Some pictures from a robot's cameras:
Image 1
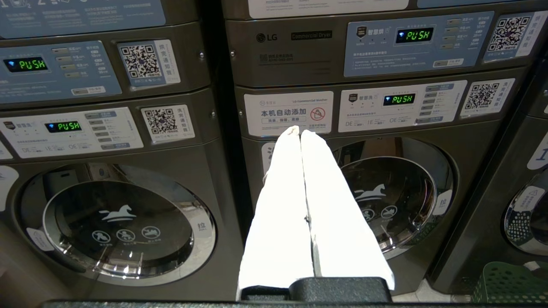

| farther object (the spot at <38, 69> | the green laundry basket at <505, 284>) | The green laundry basket at <505, 284>. |
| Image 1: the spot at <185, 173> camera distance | 72.1 centimeters. |
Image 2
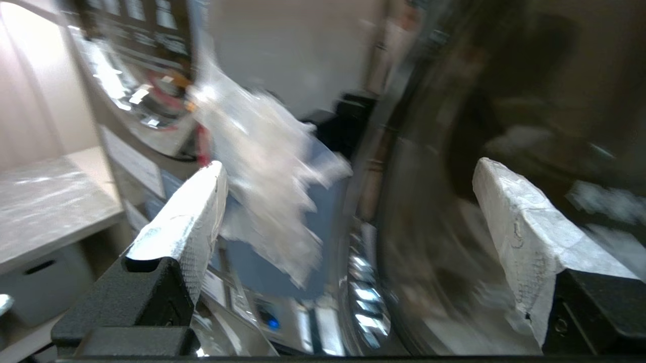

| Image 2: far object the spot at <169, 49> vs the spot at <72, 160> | The spot at <72, 160>. |
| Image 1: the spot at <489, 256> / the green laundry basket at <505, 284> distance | 11.7 centimeters. |
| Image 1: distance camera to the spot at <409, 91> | 60.5 centimeters. |
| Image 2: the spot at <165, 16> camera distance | 48.9 centimeters. |
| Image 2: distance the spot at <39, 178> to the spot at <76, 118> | 28.8 centimeters. |
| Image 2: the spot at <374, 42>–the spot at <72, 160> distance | 156.4 centimeters. |
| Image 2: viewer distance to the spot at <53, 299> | 119.2 centimeters. |
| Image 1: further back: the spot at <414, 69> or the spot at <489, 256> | The spot at <489, 256>. |
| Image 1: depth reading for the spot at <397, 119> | 64.6 centimeters. |
